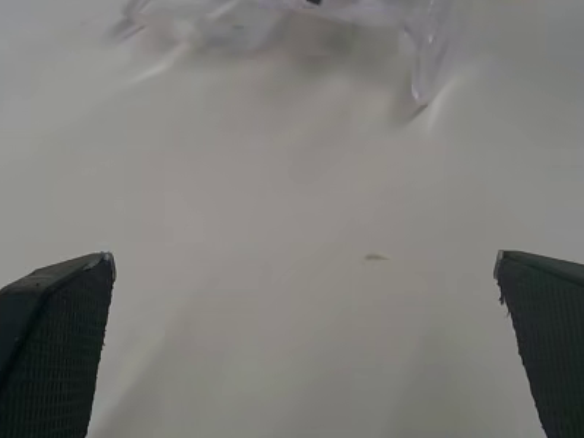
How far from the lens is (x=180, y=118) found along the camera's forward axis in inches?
9.76

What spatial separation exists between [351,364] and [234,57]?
18.1 cm

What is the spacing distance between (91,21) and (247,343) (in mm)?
236

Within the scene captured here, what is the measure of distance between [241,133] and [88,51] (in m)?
0.114

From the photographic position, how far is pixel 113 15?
12.63 inches

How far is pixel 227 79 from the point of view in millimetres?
269

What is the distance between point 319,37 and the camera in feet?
0.954

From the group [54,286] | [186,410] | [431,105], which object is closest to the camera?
[54,286]

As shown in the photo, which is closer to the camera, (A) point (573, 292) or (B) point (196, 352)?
(A) point (573, 292)

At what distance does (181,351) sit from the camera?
160 millimetres

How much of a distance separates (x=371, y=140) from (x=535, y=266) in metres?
0.147

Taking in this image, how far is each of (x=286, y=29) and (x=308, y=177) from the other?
11.2 centimetres

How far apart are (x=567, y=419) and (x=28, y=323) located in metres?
0.073

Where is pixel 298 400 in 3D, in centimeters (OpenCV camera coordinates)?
(0.1, 4.6, 14.4)

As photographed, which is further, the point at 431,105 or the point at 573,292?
the point at 431,105

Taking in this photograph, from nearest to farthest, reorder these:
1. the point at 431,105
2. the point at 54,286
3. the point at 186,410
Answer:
the point at 54,286 → the point at 186,410 → the point at 431,105

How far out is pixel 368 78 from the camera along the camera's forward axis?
26.5 centimetres

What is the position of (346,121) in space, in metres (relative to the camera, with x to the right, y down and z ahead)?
(0.022, -0.041, 0.243)

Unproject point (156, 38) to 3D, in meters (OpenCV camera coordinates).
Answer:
(-0.071, -0.095, 0.297)

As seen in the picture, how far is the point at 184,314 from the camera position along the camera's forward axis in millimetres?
171

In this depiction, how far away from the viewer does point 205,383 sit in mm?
151

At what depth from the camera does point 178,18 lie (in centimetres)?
30.4
